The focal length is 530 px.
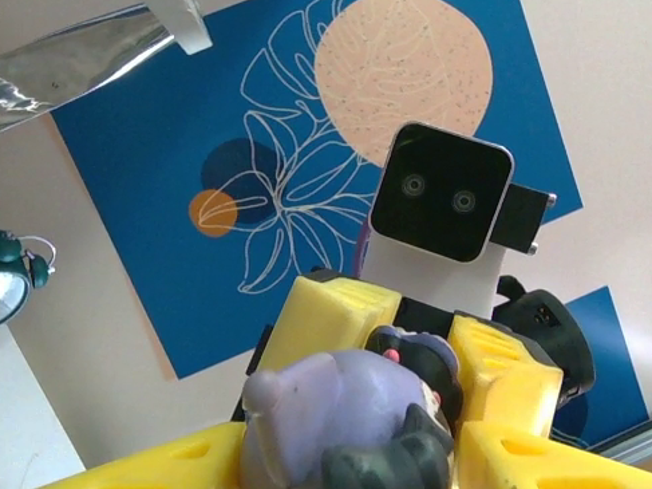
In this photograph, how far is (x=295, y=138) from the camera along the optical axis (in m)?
0.685

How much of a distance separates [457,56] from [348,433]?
68.7cm

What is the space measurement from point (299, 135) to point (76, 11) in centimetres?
30.2

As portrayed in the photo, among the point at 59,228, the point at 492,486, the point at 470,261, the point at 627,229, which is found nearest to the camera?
the point at 492,486

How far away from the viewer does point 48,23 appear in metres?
0.643

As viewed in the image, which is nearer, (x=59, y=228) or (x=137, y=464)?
(x=137, y=464)

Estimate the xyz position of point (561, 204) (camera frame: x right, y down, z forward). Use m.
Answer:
(0.332, -0.056, 0.727)

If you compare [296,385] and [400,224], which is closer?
[296,385]

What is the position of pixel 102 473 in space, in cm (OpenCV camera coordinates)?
(-3.1, 3.1, 7.3)

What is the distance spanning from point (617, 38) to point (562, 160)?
0.179 m

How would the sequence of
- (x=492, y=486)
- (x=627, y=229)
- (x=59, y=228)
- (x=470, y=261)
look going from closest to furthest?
(x=492, y=486) < (x=470, y=261) < (x=59, y=228) < (x=627, y=229)

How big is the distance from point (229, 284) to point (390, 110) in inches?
12.26

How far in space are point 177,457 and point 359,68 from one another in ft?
2.142

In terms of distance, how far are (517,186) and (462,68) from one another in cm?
55.6

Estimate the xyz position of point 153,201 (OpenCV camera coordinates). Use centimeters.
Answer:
(-22.1, -5.5, 68.4)

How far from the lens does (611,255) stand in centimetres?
74.3

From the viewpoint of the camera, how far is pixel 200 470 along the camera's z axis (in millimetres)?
73

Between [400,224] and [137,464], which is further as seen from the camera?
[400,224]

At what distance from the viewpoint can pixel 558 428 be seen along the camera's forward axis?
771mm

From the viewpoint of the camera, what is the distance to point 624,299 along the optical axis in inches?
29.68

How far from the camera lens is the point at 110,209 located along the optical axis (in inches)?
26.75

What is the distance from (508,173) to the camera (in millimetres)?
174

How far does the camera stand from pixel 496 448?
7.7 centimetres
